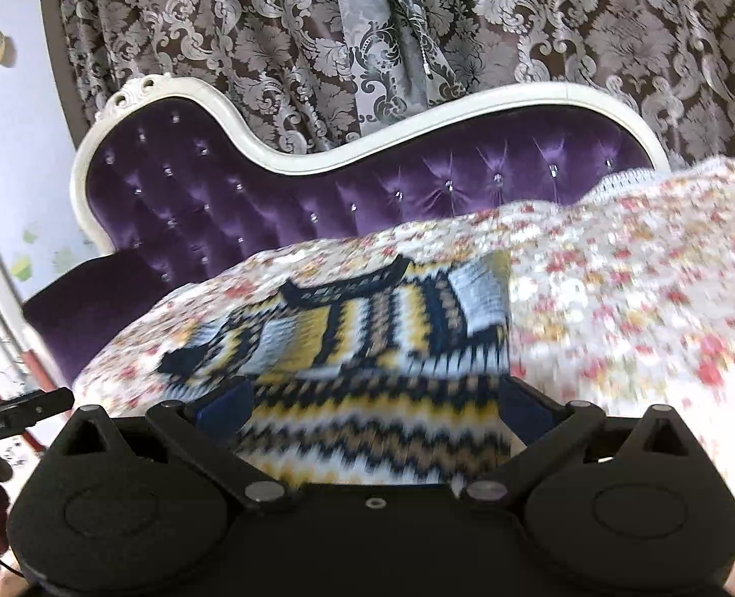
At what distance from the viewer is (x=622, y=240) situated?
0.363 metres

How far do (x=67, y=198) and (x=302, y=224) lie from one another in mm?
668

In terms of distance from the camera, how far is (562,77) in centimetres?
48.6

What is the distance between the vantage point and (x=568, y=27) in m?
0.428

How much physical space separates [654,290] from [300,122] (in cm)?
68.1

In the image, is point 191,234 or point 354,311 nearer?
point 354,311

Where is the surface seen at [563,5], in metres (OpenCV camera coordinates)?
(0.310, -0.470, 0.403)

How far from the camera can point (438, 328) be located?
32.0 centimetres

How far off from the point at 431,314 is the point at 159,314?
0.564 meters

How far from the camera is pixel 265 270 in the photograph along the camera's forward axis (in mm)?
631

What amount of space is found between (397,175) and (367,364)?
0.413 metres

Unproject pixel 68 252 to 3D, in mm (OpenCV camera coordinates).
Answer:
(-782, -117, 750)

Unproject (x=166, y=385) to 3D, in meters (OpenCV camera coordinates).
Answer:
(-0.239, 0.104, 0.395)

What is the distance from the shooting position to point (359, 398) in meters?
0.280

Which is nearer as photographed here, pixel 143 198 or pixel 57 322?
pixel 57 322

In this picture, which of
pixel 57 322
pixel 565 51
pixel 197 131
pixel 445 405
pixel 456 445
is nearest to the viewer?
pixel 456 445

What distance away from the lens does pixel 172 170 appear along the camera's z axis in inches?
28.43

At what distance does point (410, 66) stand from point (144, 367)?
631 mm

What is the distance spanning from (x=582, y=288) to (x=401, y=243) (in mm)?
288

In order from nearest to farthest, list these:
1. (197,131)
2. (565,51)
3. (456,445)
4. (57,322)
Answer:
(456,445)
(565,51)
(57,322)
(197,131)

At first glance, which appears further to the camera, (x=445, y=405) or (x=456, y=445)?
(x=445, y=405)

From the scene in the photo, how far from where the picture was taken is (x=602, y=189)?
482 mm

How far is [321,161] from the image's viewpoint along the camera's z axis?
0.695 meters
